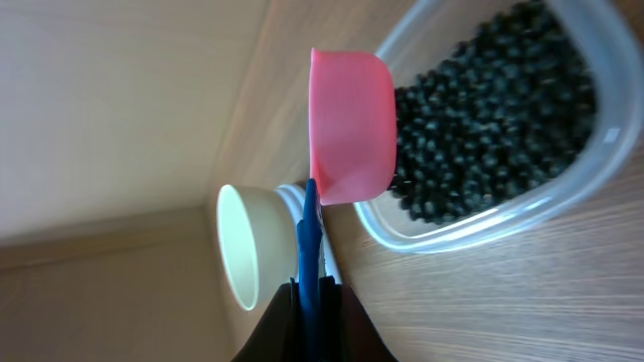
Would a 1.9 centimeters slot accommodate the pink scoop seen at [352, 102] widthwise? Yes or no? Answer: No
